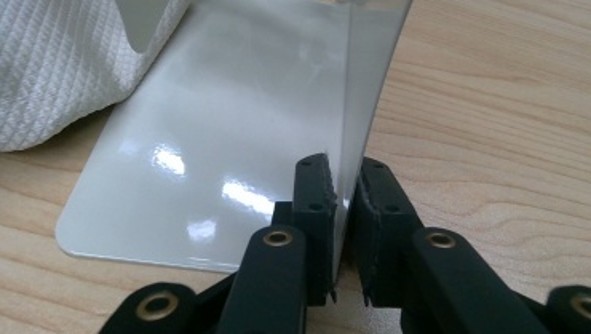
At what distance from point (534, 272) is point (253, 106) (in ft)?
0.369

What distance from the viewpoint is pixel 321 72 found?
0.140 m

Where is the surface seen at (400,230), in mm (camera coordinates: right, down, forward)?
(22, 13, 72)

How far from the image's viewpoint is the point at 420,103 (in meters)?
0.141

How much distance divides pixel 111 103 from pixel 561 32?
211 millimetres

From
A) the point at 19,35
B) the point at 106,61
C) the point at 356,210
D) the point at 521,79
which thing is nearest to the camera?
the point at 356,210

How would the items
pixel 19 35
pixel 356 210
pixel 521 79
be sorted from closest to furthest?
1. pixel 356 210
2. pixel 19 35
3. pixel 521 79

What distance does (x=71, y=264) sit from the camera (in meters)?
0.103

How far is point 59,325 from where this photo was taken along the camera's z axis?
3.72 inches

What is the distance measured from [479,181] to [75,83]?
0.144 metres

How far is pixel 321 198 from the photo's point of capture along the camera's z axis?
7.7 cm

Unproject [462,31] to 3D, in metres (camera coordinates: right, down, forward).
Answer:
(0.082, -0.067, 0.167)

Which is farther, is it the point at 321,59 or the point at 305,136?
the point at 321,59

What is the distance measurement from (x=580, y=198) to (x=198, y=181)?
0.136 metres

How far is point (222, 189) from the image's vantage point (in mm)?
117

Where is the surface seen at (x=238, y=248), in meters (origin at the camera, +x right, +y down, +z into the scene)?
(-0.017, 0.025, 0.107)

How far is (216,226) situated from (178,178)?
23 mm

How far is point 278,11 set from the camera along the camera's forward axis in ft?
0.542

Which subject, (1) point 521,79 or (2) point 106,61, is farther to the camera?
(1) point 521,79

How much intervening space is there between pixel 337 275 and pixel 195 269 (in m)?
0.042

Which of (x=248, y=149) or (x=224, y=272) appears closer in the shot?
(x=224, y=272)

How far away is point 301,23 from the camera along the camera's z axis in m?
0.162

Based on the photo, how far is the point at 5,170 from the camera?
11.9 cm
